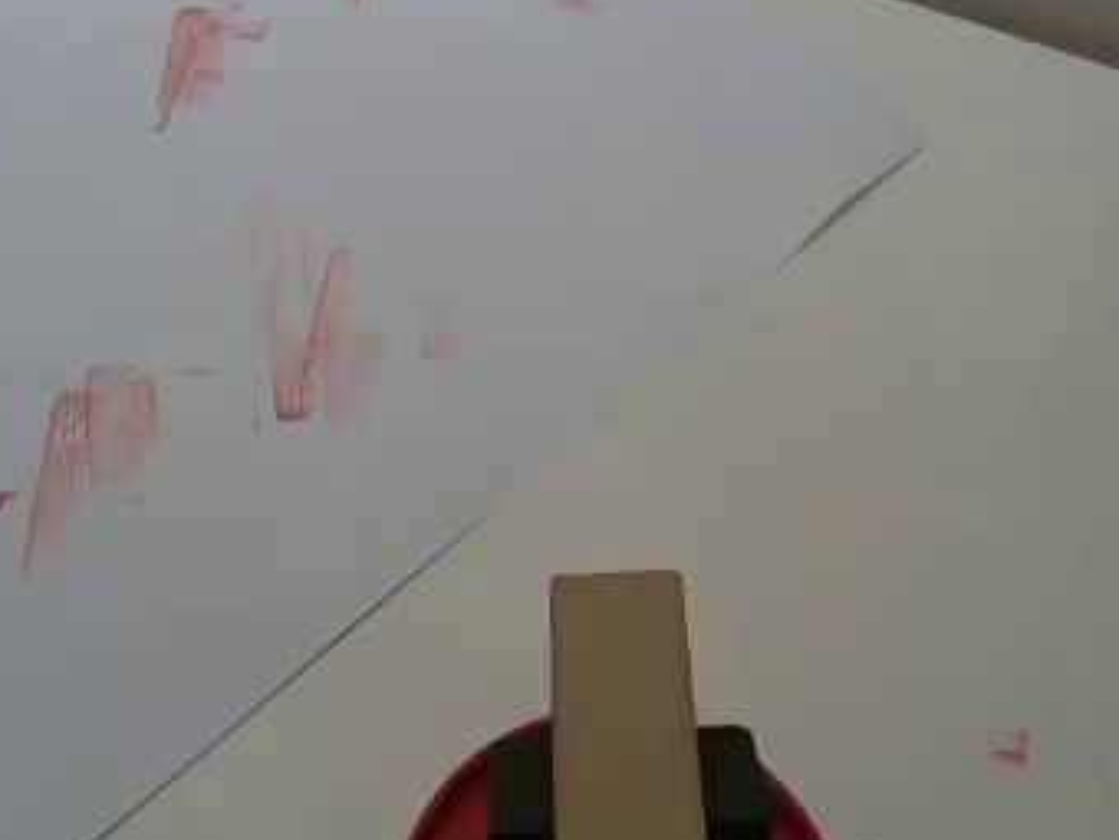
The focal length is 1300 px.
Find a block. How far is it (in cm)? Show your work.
Location: (623, 739)
Edges: (554, 779), (699, 772)
Size in pixels = √((699 − 554)² + (779 − 772)²) = 145 px
True size ≈ 1.7 cm
Depth = focal length × true size / size in pixels = 1300 × 1.7 / 145 = 15.2 cm
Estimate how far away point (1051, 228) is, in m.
0.31
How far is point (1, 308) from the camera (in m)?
0.25
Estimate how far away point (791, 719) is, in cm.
22.0
